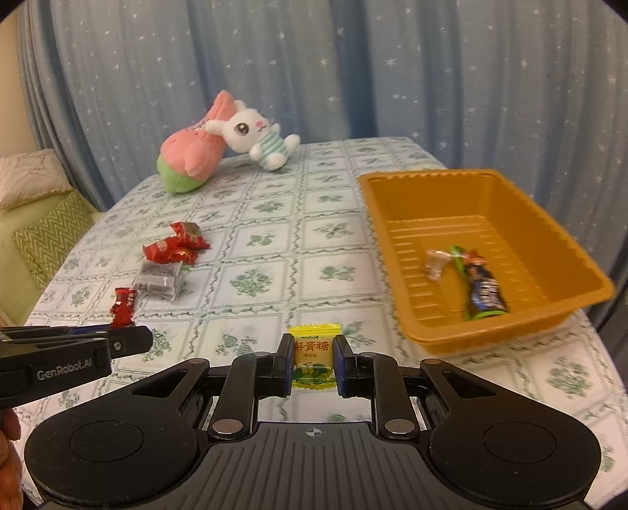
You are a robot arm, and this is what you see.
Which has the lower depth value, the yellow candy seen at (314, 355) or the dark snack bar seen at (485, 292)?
The yellow candy is nearer the lens.
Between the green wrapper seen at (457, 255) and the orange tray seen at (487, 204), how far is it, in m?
approx 0.146 m
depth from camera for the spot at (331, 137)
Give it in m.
That's 0.769 m.
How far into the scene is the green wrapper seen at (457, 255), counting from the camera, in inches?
About 12.0 in from the camera.
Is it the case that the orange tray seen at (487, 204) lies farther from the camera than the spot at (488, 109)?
No.
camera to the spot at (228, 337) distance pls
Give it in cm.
The camera is 28.3 cm from the spot at (228, 337).
